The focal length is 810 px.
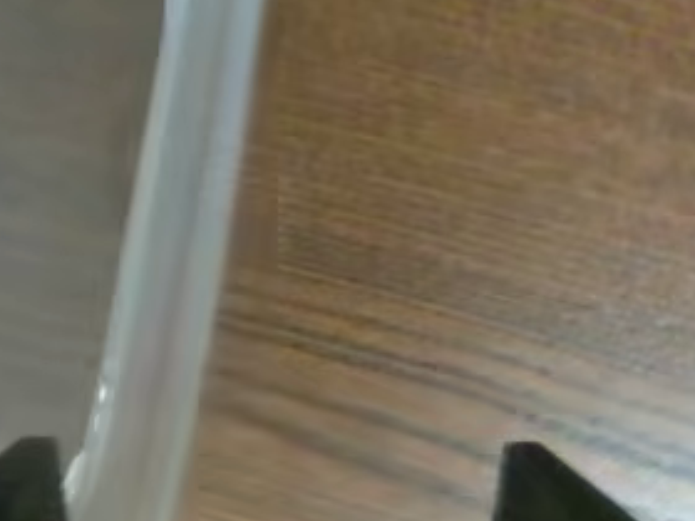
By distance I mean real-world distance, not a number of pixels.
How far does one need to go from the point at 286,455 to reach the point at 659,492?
77 mm

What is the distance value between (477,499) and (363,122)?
0.269ft

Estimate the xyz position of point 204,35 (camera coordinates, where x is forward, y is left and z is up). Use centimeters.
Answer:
(15.5, 2.8, 4.5)

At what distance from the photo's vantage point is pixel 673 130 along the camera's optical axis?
163 mm

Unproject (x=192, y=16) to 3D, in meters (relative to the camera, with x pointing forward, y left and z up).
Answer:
(0.154, 0.031, 0.048)

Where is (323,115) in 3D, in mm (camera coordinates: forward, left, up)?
(159, 5, 29)

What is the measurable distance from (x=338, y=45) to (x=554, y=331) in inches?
2.84

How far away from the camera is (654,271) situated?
0.17 m

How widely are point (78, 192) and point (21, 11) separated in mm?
38

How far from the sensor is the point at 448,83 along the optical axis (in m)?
0.16

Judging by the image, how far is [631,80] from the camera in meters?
0.16

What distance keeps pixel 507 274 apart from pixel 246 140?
5.9cm

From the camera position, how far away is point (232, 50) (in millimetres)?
156

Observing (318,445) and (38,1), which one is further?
(318,445)

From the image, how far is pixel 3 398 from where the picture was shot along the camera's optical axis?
0.17 metres

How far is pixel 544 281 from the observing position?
0.17 m

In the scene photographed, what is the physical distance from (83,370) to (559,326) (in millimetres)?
98

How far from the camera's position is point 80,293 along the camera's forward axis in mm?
163

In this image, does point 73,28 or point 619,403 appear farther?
point 619,403

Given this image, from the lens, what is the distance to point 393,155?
162 mm
